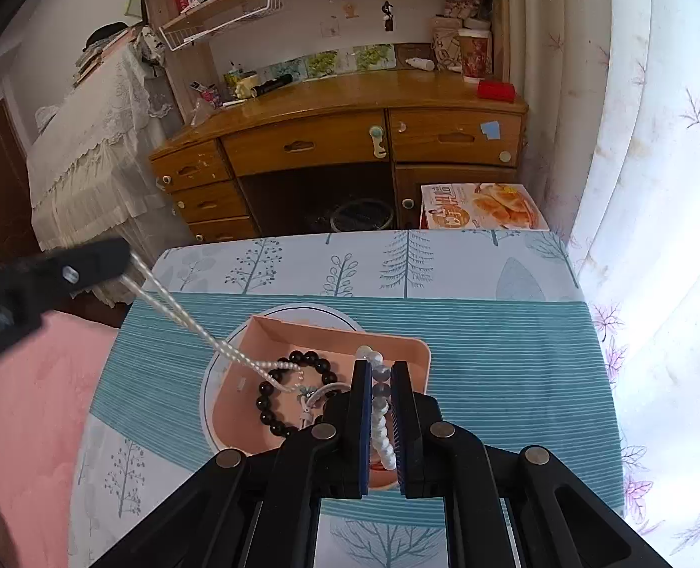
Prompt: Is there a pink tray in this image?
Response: Yep.

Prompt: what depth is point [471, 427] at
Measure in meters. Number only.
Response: 0.232

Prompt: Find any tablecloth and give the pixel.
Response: [515, 353]

